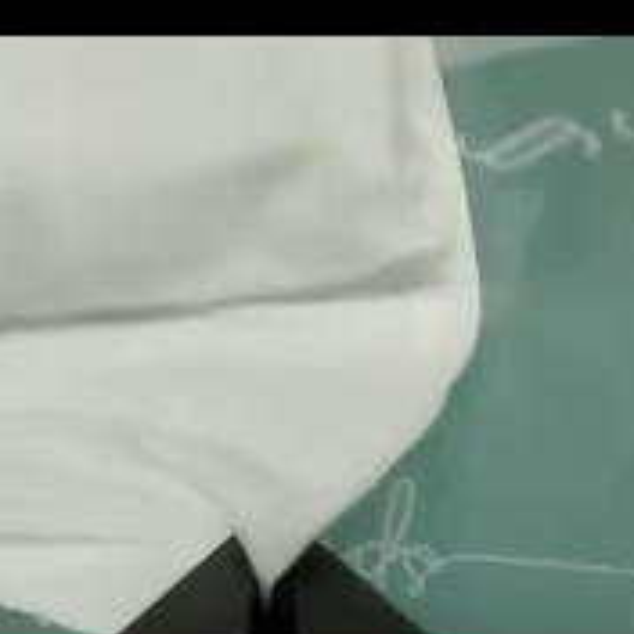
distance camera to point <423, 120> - 22.0 centimeters
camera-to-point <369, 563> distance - 28.5 centimeters
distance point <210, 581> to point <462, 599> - 15.2 centimeters
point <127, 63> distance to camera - 24.2 centimeters
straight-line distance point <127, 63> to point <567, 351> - 14.9 centimeters
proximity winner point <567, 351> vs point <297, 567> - point <297, 567>
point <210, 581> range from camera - 15.0 centimeters
